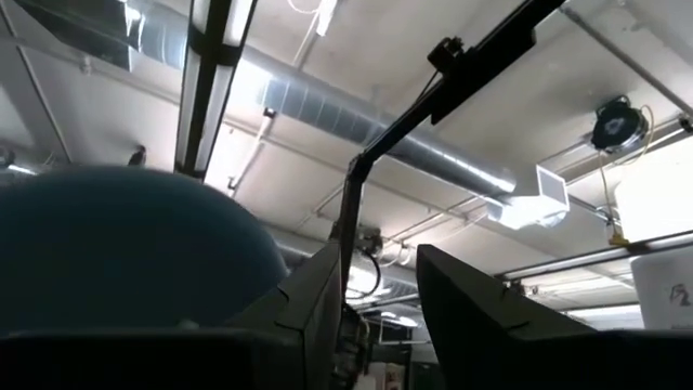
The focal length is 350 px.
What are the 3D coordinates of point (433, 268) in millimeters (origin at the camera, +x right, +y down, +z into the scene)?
(21, 18, 89)

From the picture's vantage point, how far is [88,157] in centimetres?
384.4

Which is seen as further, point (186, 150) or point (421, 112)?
point (186, 150)

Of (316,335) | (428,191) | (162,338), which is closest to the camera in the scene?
(162,338)

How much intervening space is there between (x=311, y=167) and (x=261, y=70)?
1509 millimetres

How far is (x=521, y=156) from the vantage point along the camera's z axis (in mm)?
2901

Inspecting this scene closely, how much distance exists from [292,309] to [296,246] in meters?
4.851

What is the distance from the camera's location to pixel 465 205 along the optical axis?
3.892 meters

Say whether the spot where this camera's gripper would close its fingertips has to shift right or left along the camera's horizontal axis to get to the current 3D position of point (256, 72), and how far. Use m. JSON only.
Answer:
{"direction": "left", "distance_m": 0.592}

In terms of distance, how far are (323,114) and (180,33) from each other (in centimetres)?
94.7

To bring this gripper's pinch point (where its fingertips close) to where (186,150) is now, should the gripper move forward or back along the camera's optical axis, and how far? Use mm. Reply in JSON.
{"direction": "forward", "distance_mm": 2069}

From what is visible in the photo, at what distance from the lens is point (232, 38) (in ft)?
4.834

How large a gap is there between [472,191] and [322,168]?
148.5 centimetres

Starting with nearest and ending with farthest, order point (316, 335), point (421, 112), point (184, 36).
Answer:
point (316, 335) → point (421, 112) → point (184, 36)

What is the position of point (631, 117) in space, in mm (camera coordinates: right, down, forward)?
(1883, -539, 2311)

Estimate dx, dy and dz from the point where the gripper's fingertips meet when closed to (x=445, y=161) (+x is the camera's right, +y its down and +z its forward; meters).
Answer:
(0.717, -0.295, 2.545)

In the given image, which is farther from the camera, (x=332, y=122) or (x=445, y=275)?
(x=332, y=122)

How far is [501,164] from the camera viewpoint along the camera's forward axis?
2993 millimetres

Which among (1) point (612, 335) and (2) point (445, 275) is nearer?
(1) point (612, 335)

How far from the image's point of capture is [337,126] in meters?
2.444

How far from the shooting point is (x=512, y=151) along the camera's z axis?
9.395ft

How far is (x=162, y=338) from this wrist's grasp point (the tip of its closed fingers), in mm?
81

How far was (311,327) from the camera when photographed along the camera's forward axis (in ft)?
0.219

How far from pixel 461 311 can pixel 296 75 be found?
2.346 meters

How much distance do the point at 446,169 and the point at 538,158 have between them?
33.81 inches

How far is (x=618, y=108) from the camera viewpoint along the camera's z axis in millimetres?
2359

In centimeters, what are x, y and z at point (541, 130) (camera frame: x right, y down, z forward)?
(145.7, -51.4, 263.8)
